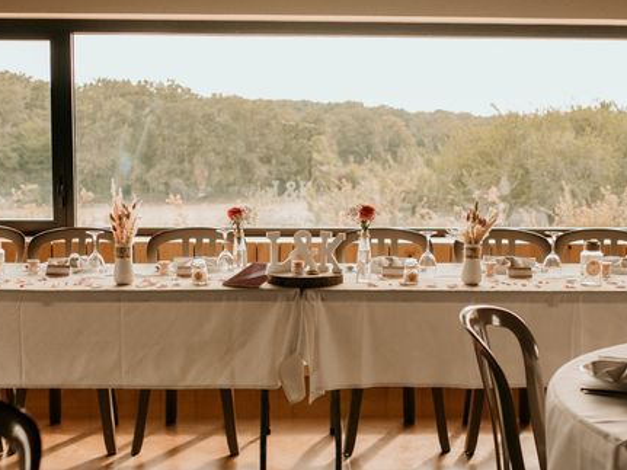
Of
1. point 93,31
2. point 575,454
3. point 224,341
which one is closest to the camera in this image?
point 575,454

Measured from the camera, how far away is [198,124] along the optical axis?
5791mm

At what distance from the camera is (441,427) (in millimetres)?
4343

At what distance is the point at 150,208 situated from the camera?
580cm

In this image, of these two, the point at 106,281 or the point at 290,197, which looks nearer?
the point at 106,281

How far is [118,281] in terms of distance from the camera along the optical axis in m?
4.04

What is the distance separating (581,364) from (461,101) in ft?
11.1

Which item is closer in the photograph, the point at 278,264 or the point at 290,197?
the point at 278,264

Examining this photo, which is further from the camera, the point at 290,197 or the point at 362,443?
the point at 290,197

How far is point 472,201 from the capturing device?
5.87 meters

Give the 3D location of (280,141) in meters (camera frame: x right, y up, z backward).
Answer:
(-0.21, 0.58, -5.83)

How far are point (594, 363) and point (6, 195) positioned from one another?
4.23m

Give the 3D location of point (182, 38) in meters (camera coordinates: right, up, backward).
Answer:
(-0.81, 1.21, -5.72)

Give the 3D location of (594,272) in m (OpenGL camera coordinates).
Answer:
(1.28, -0.17, -4.23)

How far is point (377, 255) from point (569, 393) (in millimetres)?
3066

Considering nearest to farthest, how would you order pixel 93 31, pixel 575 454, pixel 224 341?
1. pixel 575 454
2. pixel 224 341
3. pixel 93 31

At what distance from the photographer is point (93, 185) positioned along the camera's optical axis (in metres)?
5.76

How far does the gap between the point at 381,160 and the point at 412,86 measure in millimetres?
497

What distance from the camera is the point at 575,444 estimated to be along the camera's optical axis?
2.15 meters

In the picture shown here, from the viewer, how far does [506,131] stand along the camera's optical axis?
5.82m

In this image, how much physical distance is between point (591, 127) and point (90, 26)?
10.3 feet

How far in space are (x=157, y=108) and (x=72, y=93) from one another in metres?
0.52

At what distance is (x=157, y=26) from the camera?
222 inches
